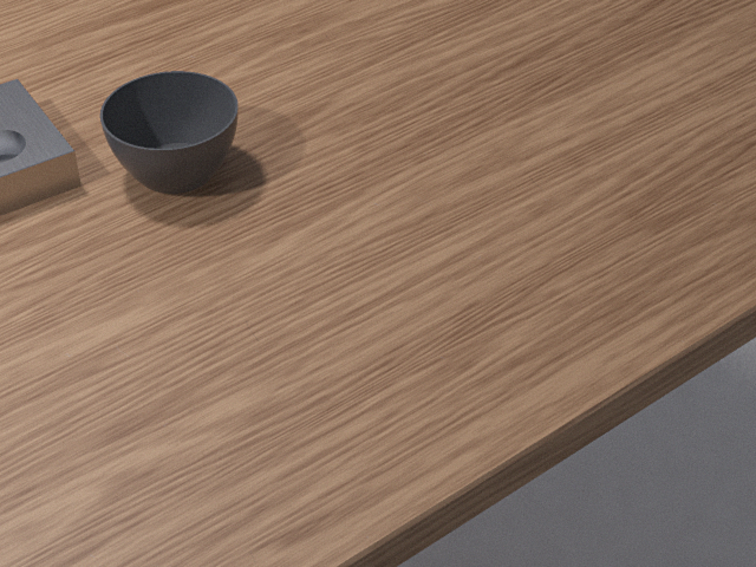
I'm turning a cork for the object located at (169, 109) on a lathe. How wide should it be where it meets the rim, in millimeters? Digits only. 83
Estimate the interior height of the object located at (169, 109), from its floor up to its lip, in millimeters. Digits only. 45
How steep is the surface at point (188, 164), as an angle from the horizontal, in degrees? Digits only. 77
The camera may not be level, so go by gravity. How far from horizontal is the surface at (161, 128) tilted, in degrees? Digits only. 61
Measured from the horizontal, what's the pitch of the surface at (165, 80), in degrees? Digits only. 84
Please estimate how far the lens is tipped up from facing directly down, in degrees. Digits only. 48
